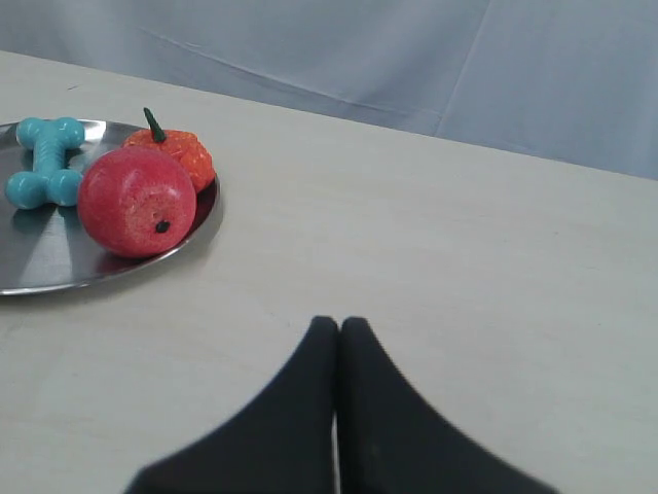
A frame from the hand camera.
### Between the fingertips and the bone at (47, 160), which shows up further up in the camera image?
the bone at (47, 160)

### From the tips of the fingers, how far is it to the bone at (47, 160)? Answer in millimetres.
413

